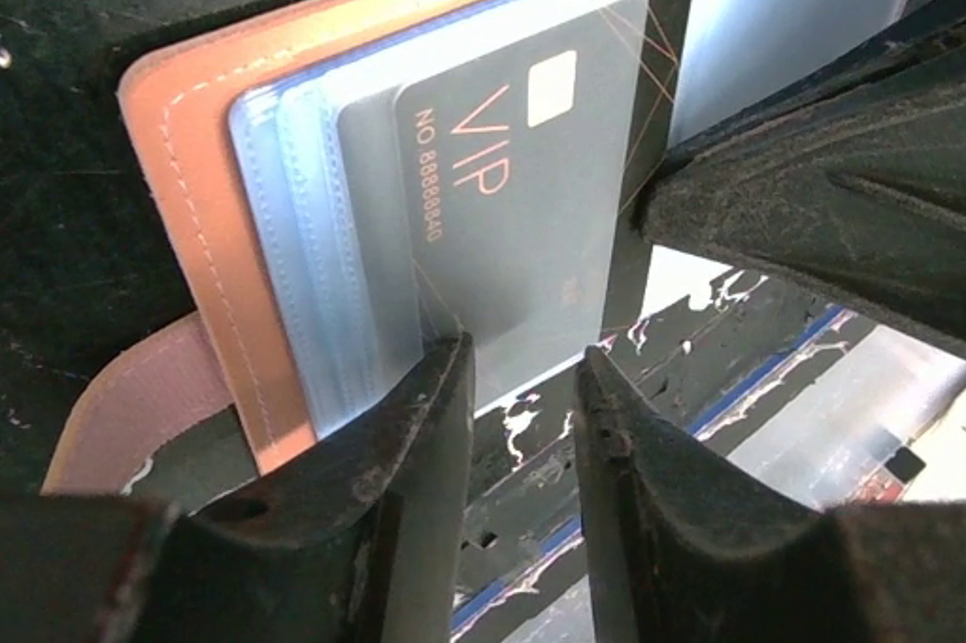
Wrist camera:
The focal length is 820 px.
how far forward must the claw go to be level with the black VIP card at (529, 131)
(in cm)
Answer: 1.4 centimetres
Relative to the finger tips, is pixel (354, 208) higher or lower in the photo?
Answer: higher
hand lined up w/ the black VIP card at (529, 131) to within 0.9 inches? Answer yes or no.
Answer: no
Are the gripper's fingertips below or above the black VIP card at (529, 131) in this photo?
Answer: below
